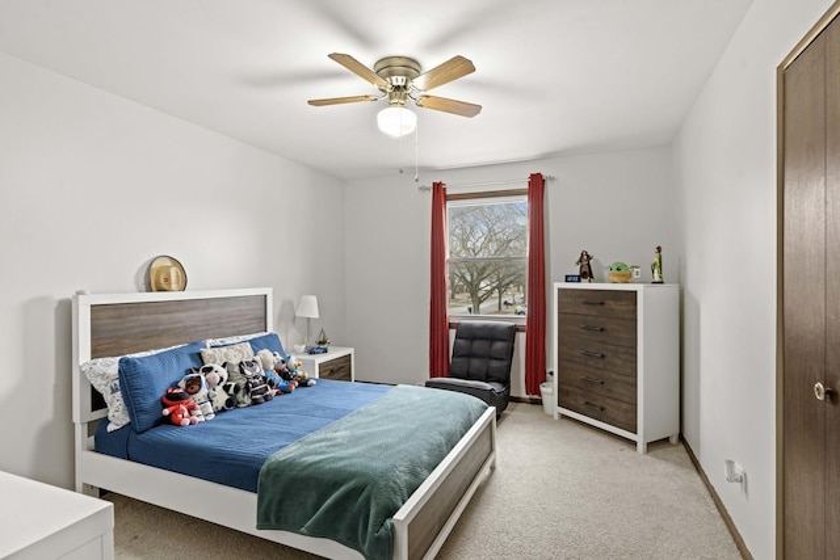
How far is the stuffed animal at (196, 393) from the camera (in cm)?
270.7
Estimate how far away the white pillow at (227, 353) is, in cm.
311.3
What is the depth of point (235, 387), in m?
2.965
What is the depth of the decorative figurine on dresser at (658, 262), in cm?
377.5
